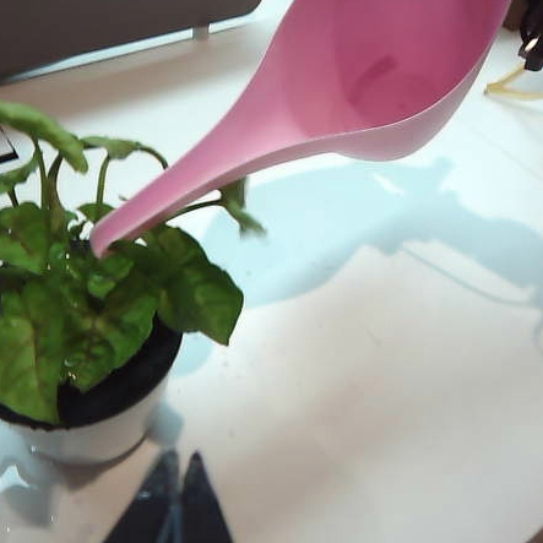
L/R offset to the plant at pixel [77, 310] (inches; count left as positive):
3
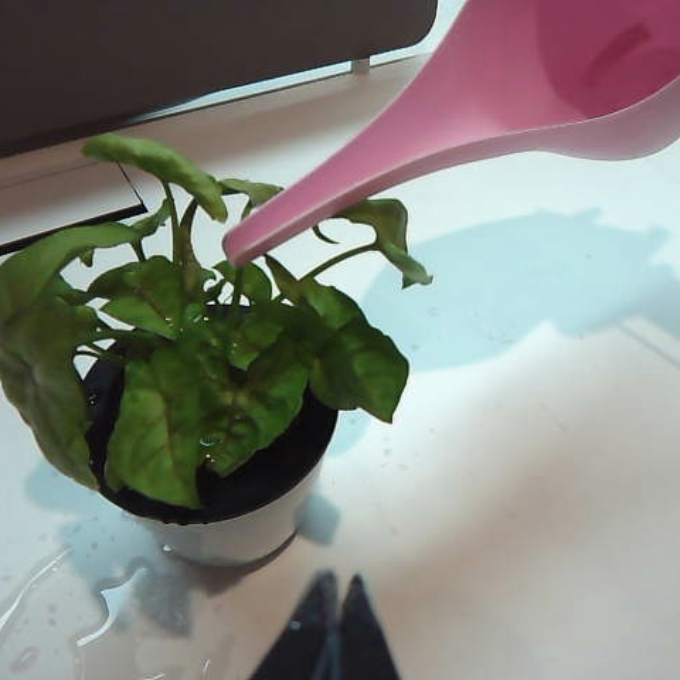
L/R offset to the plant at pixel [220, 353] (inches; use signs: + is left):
3
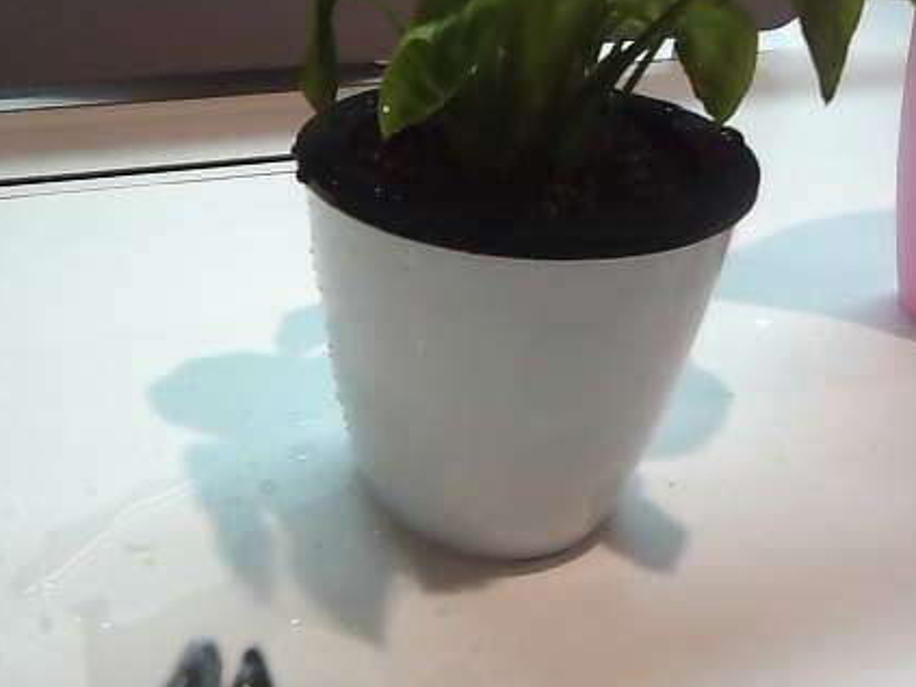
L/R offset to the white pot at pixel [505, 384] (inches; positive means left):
-2
